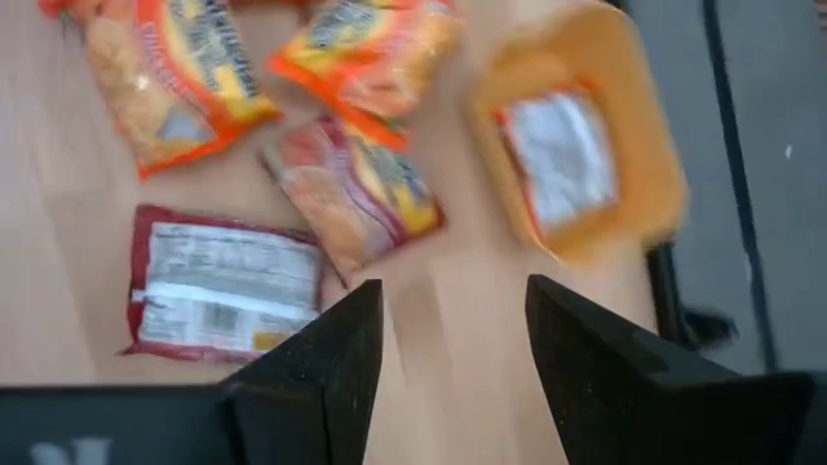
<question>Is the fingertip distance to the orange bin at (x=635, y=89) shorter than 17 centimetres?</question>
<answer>no</answer>
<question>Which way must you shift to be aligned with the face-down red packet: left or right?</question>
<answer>left</answer>
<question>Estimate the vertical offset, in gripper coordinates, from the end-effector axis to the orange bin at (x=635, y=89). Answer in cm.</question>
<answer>4.6 up</answer>
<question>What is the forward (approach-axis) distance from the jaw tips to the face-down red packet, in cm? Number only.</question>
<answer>18.6</answer>
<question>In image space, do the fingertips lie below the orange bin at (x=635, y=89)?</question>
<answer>yes</answer>
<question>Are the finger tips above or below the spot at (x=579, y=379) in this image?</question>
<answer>above</answer>
